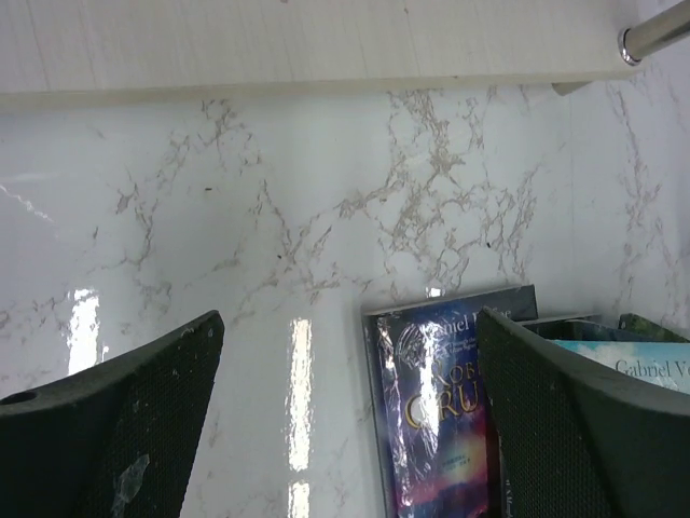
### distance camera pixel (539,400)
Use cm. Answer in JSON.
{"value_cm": 9.5}

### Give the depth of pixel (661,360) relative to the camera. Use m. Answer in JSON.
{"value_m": 0.285}

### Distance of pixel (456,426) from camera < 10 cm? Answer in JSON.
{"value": false}

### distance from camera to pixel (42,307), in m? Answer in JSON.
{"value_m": 0.217}

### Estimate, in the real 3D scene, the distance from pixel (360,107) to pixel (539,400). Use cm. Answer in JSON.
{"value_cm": 25.4}

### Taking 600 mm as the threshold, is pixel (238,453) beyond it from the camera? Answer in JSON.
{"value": false}

